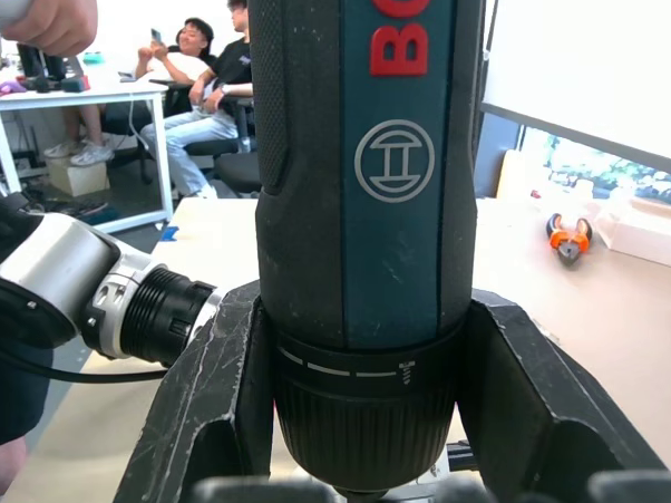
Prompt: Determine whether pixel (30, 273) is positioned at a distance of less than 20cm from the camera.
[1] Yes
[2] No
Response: 2

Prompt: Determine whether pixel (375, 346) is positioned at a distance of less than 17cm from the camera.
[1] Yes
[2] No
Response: 1

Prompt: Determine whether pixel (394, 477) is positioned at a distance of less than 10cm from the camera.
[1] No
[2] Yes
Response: 2

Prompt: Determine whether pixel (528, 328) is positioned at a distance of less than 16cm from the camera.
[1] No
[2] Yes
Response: 2

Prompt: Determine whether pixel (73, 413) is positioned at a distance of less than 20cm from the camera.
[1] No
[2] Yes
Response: 1

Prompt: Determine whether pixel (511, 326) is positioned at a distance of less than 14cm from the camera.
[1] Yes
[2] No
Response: 1

